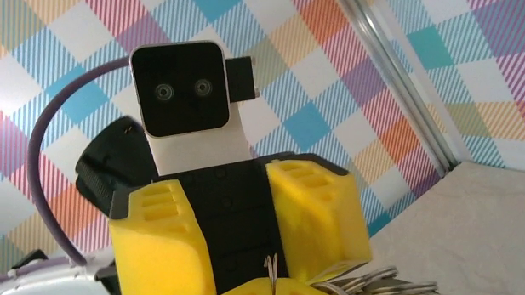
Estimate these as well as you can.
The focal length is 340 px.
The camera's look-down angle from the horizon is 12°.
